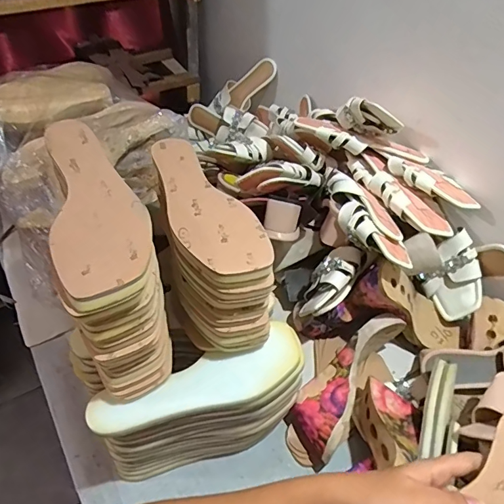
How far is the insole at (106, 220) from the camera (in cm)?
41.6
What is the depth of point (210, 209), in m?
0.478
